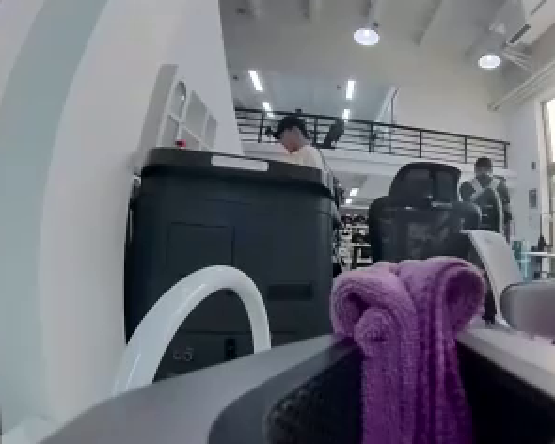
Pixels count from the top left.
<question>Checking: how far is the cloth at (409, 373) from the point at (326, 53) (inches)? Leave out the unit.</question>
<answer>255.1</answer>
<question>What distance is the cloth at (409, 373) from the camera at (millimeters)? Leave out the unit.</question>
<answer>83</answer>
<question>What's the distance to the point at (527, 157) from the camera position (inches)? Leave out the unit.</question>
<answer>170.7</answer>
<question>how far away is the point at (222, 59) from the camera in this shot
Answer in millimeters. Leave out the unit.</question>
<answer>2991</answer>
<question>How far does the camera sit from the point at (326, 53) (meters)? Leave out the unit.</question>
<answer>5.432</answer>
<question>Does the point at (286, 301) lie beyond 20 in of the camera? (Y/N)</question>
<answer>Y</answer>
